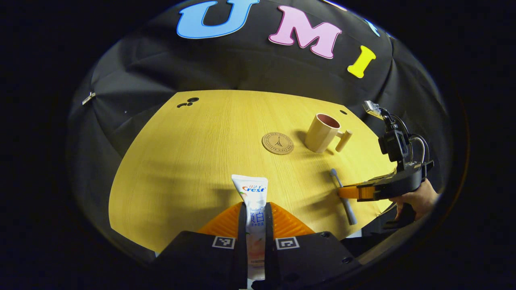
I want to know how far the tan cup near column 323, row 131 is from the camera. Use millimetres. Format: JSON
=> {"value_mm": 301}
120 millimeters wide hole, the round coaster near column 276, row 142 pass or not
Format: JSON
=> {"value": true}
